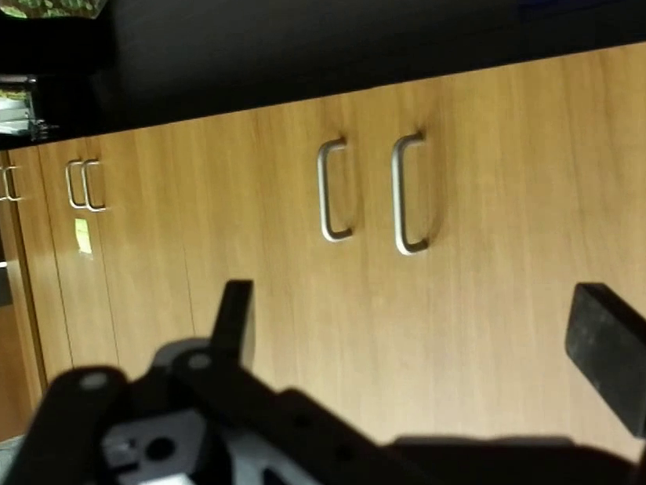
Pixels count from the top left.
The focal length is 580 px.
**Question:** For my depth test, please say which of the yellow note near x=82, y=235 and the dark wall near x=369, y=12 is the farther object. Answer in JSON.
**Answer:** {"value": "yellow note"}

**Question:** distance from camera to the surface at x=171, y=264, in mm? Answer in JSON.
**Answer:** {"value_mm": 946}

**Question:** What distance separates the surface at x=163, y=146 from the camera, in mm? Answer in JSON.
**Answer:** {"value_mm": 898}

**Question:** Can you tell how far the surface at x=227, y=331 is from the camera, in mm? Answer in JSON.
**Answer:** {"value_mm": 127}

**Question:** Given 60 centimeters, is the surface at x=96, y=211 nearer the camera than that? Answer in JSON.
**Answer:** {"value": false}

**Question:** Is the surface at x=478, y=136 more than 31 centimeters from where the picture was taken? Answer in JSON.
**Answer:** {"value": true}

